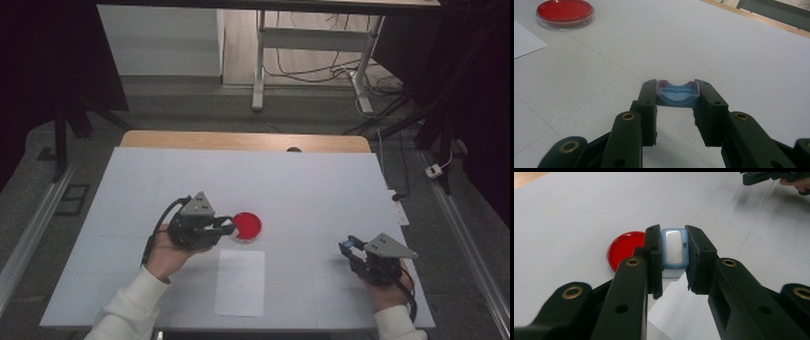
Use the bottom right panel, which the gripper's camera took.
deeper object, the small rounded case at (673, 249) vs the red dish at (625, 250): the red dish
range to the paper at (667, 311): 19.6 centimeters
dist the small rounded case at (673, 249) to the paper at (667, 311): 11.9 centimeters
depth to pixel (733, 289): 6.2 centimeters
